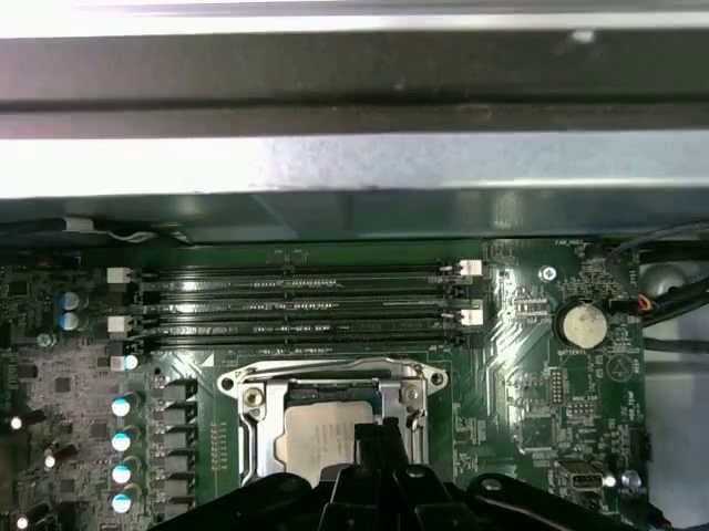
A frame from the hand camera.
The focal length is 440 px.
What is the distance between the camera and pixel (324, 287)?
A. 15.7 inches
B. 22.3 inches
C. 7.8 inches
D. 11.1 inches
C

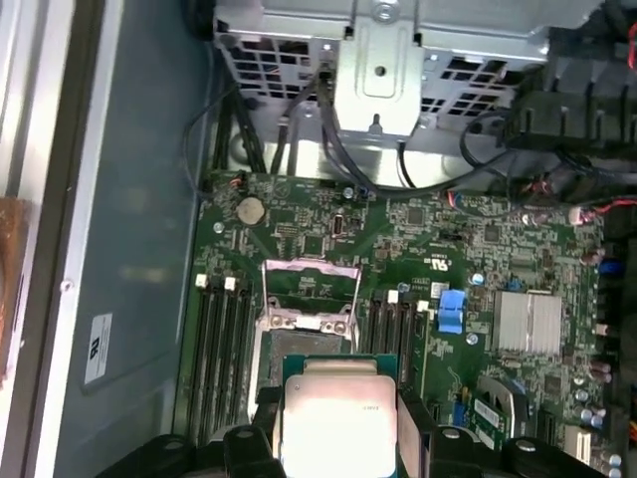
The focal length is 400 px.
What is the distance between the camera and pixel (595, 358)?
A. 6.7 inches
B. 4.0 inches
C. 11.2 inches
C

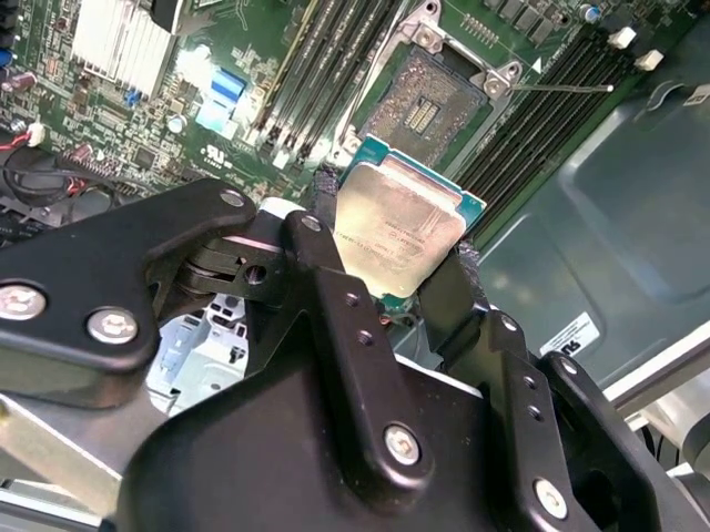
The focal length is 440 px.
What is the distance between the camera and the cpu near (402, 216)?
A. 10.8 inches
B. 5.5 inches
B

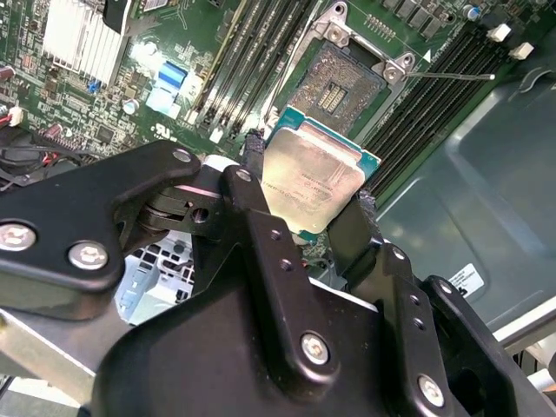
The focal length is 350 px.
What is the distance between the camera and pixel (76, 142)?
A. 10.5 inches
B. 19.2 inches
A

